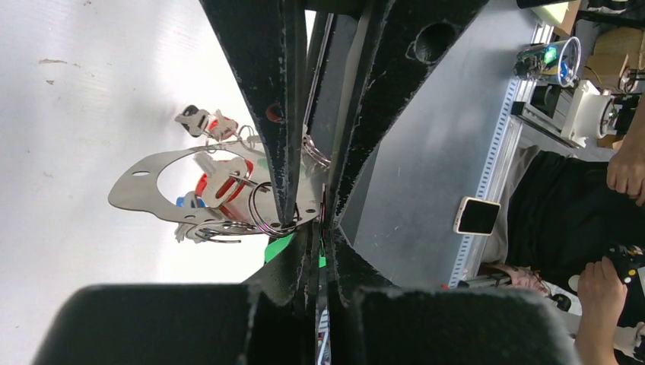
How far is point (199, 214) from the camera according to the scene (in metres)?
0.148

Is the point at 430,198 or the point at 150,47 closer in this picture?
the point at 150,47

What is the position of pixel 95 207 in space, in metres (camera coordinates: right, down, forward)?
(-0.217, 0.020, 0.307)

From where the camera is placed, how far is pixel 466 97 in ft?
2.016

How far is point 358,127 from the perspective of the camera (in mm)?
88

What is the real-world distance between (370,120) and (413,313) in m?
0.062

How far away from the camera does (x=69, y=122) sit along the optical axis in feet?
0.918

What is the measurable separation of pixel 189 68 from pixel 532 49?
67.0 centimetres

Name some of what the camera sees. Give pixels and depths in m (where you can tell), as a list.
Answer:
- green tag (278, 248)
- keyring (135, 190)
- phone (478, 215): 0.725 m

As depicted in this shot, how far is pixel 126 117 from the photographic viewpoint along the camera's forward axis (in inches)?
11.94

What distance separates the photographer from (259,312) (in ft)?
0.117

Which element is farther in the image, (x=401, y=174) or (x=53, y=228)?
(x=401, y=174)

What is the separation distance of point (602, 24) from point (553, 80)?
3.474 m

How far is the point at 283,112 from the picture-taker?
0.087 meters

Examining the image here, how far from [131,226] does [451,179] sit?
550 mm

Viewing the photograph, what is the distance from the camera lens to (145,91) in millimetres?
307

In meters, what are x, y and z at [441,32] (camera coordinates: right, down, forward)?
(0.024, -0.031, 0.067)

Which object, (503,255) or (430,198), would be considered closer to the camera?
(430,198)
